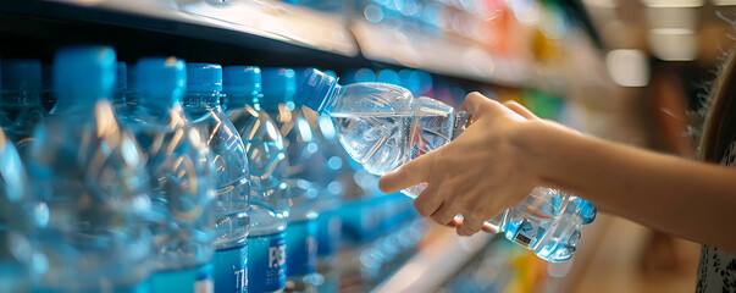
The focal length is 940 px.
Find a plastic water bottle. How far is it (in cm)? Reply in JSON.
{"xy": [422, 132], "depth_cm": 73.6}
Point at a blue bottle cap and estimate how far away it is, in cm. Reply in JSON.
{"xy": [84, 72], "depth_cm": 44.0}
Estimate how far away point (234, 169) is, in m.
0.613
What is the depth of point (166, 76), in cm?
49.1
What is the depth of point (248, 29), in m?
0.540
